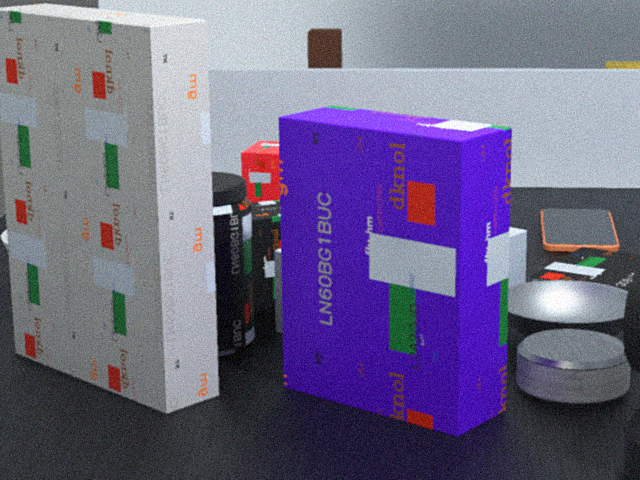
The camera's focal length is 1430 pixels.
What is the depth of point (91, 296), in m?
1.092
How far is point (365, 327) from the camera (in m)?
1.037
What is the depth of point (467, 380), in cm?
100.2
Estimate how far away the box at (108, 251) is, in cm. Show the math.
Real size: about 29.0 cm
Edge pixels: (101, 9), (113, 391)
Apparent size = sqrt((113 - 101)^2 + (391 - 9)^2) = 382 px
Distance from the camera = focal length * real size / apparent size = 1430 * 29.0 / 382 = 108.6 cm
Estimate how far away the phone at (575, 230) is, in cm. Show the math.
Real size: about 7.6 cm
Edge pixels: (542, 230), (614, 230)
Apparent size = 614 - 542 = 72 px
Distance from the camera = focal length * real size / apparent size = 1430 * 7.6 / 72 = 150.9 cm
